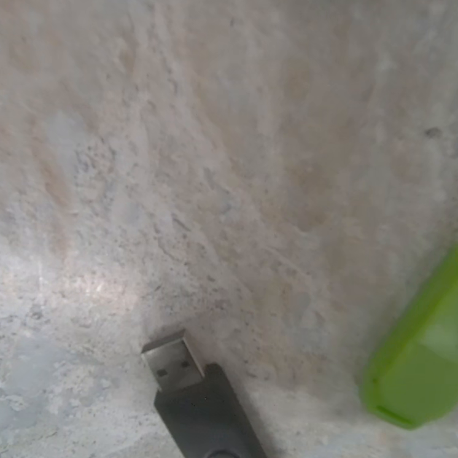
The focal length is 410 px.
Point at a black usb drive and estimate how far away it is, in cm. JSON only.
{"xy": [217, 442], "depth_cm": 10.8}
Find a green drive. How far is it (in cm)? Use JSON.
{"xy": [457, 337], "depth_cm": 9.0}
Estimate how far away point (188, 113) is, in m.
0.09
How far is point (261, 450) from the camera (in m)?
0.11
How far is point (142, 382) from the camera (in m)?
0.11
